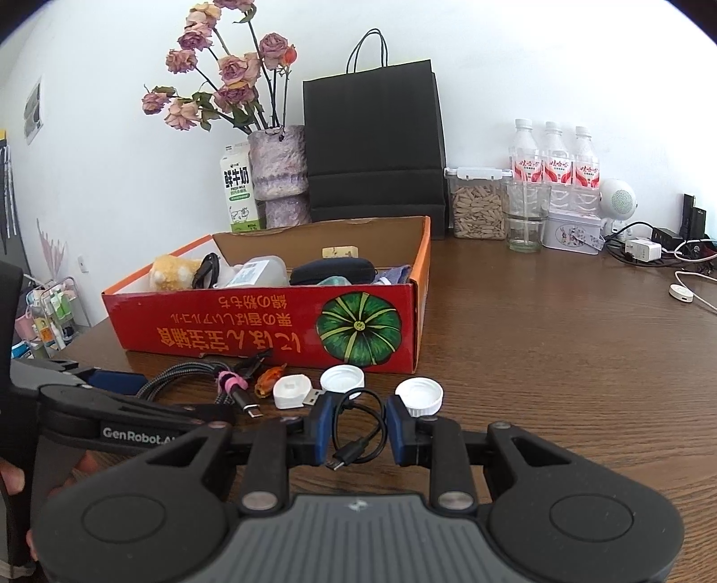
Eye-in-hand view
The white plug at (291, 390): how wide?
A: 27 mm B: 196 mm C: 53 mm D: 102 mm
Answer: A
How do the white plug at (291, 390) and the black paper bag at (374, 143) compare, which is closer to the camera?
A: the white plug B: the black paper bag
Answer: A
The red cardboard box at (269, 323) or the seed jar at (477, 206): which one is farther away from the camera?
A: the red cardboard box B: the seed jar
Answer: B
